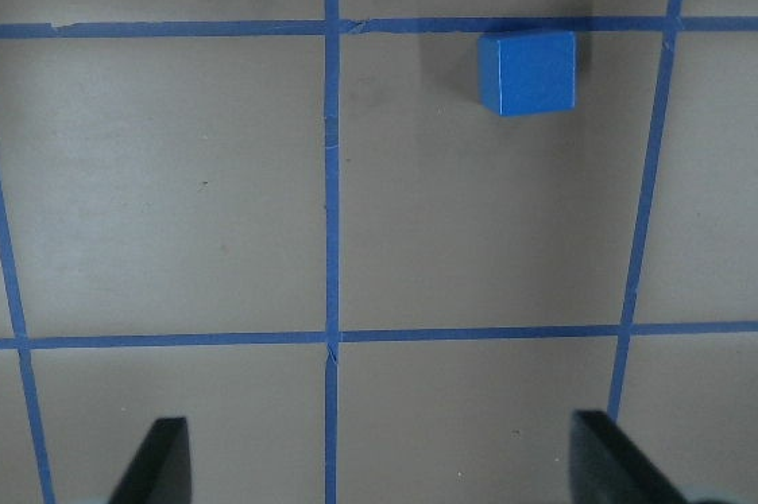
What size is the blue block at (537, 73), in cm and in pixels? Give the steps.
Physical span ~ 6.2 cm
Edge pixels: (479, 73), (575, 73)
Apparent span = 575 - 479 = 96 px
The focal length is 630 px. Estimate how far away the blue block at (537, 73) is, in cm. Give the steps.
Depth = focal length * physical span / apparent span = 630 * 6.2 / 96 = 40.7 cm
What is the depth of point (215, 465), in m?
0.535
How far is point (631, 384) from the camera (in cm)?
52.2
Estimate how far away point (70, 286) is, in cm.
48.1
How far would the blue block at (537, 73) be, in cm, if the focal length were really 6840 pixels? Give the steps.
Depth = focal length * physical span / apparent span = 6840 * 6.2 / 96 = 441.8 cm
